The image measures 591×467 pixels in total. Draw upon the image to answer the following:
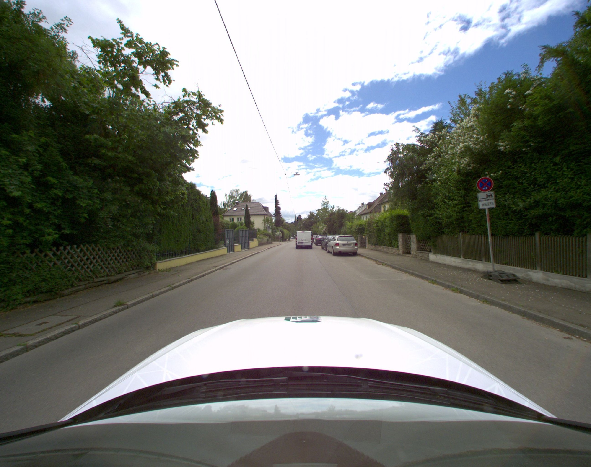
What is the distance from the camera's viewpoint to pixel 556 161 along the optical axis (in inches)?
192

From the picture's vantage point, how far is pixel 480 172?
6870 millimetres

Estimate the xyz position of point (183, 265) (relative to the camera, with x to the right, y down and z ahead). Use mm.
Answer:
(-5739, 1617, 10948)

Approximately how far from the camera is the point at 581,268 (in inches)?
188

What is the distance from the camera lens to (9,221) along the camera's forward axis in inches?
167

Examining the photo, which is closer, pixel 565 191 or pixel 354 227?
pixel 565 191

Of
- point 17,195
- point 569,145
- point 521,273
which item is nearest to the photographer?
point 17,195

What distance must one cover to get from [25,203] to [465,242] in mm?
12293

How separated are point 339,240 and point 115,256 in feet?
38.9

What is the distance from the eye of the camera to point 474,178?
768cm

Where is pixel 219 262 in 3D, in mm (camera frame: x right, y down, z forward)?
(-4598, 1682, 12636)

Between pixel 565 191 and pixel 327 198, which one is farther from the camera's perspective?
pixel 327 198

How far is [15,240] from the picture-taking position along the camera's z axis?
14.7 feet

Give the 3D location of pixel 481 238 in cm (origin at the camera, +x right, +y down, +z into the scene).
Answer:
(610, 22, 740)

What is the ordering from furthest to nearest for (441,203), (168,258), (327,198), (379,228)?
(327,198), (379,228), (168,258), (441,203)

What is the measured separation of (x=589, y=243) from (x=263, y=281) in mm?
7805

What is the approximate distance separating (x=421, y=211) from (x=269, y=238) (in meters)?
30.9

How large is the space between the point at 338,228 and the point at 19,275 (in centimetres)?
3361

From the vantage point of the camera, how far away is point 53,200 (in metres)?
5.07

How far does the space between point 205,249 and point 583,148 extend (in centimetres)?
1498

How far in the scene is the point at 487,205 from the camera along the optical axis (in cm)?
630

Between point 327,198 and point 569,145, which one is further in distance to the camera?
point 327,198

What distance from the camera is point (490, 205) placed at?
6293 millimetres
